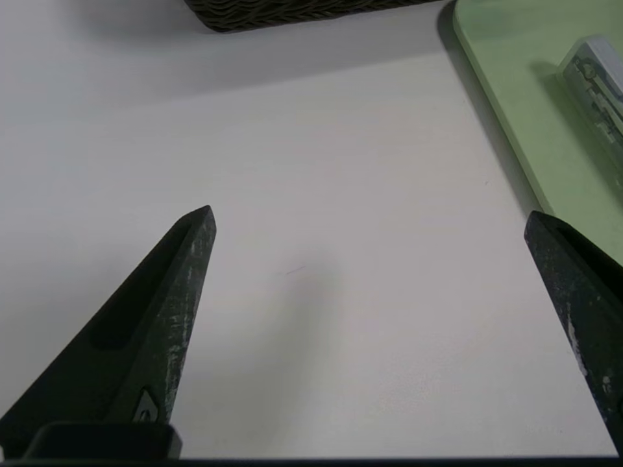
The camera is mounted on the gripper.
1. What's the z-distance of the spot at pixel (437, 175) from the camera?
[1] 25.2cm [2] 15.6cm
1
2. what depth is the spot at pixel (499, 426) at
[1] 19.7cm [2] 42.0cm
1
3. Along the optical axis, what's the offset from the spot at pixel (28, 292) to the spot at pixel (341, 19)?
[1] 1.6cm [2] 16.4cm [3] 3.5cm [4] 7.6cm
4
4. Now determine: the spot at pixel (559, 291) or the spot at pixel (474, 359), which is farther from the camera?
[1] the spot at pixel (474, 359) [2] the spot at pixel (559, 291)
1
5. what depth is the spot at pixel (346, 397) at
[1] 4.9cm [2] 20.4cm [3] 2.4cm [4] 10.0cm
2
